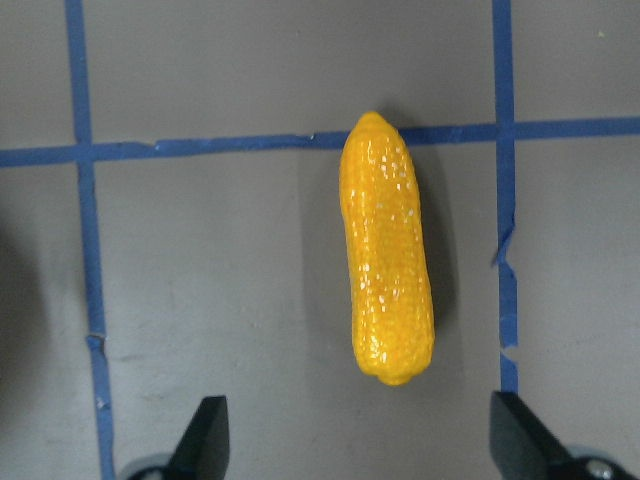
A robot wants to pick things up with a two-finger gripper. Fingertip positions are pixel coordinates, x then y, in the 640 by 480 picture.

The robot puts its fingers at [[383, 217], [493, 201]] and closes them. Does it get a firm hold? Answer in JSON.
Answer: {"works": false, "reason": "finger_hits_object"}

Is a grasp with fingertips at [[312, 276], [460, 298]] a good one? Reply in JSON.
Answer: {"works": true}

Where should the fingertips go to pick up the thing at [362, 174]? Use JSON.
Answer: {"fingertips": [[326, 250], [437, 240]]}

